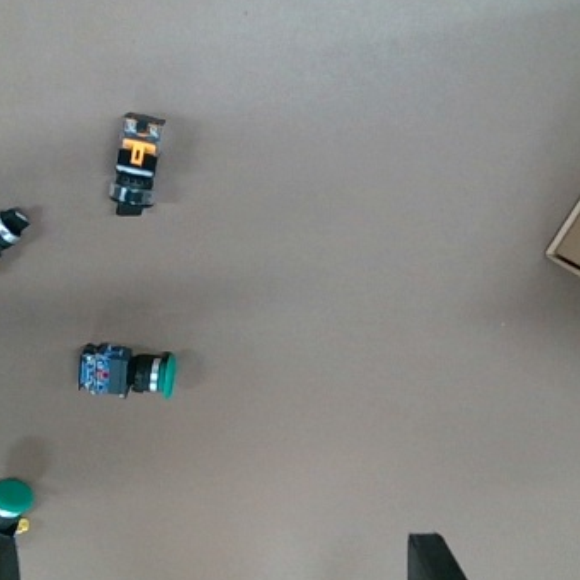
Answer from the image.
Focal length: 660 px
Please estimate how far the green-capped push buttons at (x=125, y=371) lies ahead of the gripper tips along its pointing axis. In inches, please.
15 inches
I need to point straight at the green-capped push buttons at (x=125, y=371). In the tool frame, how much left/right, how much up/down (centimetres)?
10 centimetres to the left and 4 centimetres down
